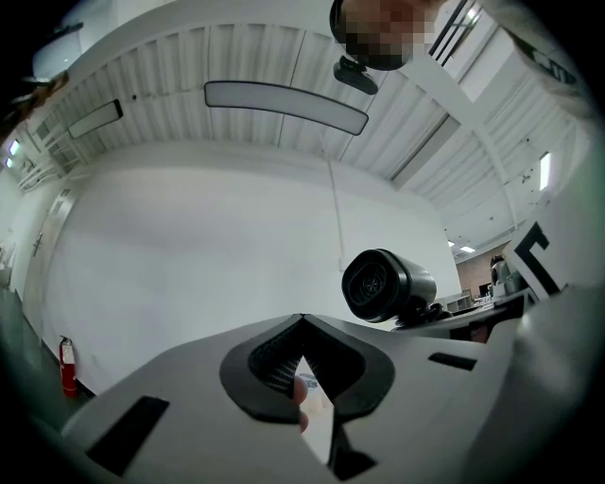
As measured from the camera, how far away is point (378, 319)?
0.326 ft

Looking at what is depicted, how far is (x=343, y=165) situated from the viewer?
4.973 feet

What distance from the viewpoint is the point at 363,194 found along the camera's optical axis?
1374mm

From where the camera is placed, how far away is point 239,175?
108.2cm

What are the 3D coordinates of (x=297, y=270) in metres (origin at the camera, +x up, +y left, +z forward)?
(-0.171, 0.034, 0.880)

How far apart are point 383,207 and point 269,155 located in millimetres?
1292

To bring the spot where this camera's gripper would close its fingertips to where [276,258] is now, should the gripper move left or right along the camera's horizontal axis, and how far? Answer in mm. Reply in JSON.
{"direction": "left", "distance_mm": 171}

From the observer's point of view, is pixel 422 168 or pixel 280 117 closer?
pixel 280 117

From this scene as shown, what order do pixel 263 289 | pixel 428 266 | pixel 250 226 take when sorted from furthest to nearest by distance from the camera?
pixel 428 266
pixel 250 226
pixel 263 289

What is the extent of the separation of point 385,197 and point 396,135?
702mm

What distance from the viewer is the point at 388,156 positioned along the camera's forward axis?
1.386 metres

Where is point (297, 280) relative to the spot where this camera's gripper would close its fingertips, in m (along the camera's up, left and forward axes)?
(-0.172, 0.041, 0.745)

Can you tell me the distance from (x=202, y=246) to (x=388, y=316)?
97.7 cm

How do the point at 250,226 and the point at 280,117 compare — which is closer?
the point at 250,226

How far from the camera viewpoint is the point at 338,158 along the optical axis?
149.7 centimetres

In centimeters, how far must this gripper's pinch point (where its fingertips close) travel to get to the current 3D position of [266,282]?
74.8

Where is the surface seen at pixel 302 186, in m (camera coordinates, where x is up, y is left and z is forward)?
(0.496, -0.003, 1.193)

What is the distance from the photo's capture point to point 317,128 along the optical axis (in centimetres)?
119.1

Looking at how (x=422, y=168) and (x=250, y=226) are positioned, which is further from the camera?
(x=422, y=168)

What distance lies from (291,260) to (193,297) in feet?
2.050

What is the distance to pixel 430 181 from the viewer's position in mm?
1580

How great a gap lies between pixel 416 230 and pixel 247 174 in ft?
6.163

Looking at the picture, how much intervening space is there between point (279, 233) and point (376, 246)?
2.661ft

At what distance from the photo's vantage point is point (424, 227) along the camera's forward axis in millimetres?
1496

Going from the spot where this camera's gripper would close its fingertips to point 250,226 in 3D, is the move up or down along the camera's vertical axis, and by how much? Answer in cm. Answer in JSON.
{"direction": "up", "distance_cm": 16.8}

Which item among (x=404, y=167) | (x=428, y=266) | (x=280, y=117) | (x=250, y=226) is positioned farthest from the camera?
(x=404, y=167)

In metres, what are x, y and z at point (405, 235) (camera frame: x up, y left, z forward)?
(0.080, -1.064, 1.298)
